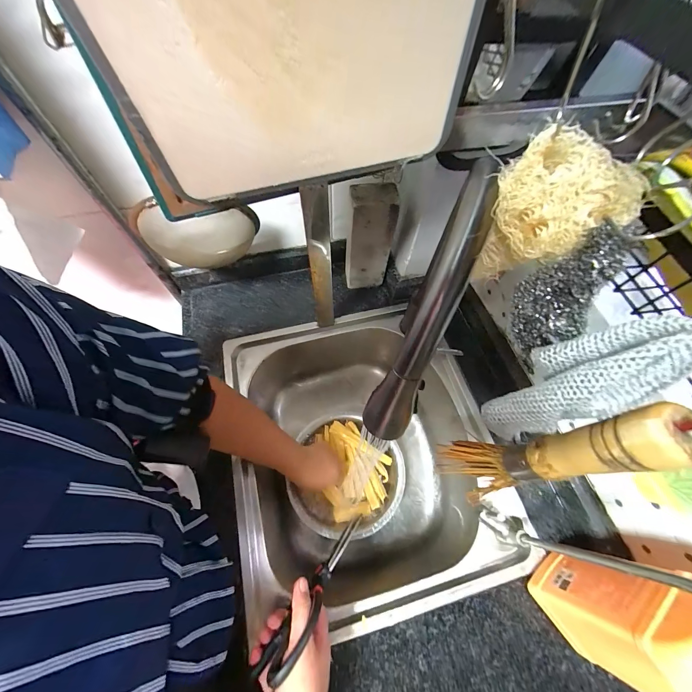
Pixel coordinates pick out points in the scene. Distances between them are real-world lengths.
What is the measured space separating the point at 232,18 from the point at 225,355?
445 mm

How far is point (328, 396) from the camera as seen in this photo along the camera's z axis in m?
0.723

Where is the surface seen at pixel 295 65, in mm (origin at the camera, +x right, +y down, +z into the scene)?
(-32, -180, 187)

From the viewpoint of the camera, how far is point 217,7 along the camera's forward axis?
0.157m

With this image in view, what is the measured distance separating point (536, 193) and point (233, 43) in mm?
205

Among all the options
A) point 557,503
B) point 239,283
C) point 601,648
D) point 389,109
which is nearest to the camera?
point 389,109

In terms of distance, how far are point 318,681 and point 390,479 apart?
34.4 centimetres

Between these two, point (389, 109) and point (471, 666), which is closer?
point (389, 109)

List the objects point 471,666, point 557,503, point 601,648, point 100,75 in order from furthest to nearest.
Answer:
point 557,503 > point 471,666 > point 601,648 > point 100,75

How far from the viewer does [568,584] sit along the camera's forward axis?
33.8cm

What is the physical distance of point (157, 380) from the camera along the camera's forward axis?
0.277 m

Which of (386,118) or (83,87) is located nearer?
(386,118)

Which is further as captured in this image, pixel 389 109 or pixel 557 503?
pixel 557 503

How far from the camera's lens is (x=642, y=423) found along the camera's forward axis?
0.135 meters

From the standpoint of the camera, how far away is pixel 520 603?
0.380 metres

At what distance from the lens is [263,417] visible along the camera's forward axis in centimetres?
42.1

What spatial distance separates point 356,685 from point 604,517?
37.7 centimetres

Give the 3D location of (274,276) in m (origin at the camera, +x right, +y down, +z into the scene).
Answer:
(-0.149, -0.145, 0.606)

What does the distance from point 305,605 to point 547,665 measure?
12.48 inches

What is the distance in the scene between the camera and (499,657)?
35.7 centimetres

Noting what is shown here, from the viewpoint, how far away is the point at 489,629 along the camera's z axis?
367mm

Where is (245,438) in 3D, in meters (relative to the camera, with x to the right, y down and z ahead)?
(-0.141, 0.130, 0.407)

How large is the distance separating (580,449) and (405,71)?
256 millimetres
